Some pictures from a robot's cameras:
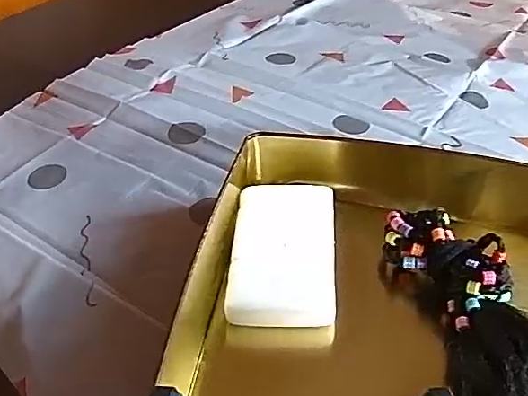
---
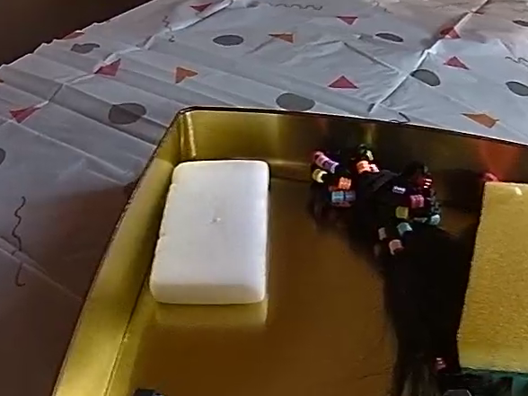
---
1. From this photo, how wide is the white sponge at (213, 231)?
5.8 centimeters
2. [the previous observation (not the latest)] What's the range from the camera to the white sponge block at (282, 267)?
29.9 centimeters
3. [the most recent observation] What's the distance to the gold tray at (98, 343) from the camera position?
22.6 centimeters
